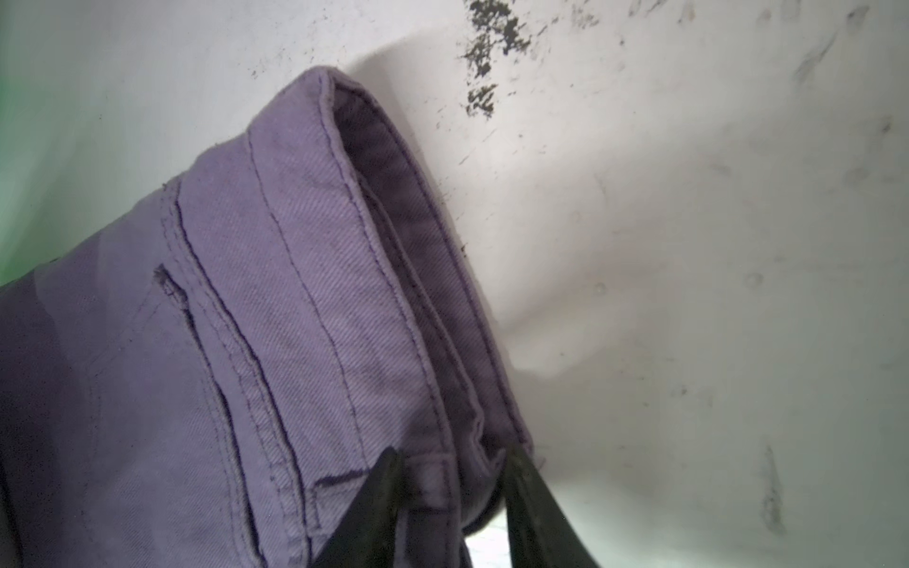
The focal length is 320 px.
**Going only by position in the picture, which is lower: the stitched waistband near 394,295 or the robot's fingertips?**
The robot's fingertips.

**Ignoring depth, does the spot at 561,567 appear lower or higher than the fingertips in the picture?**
Lower.

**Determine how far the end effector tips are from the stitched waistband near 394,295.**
5.0 centimetres.

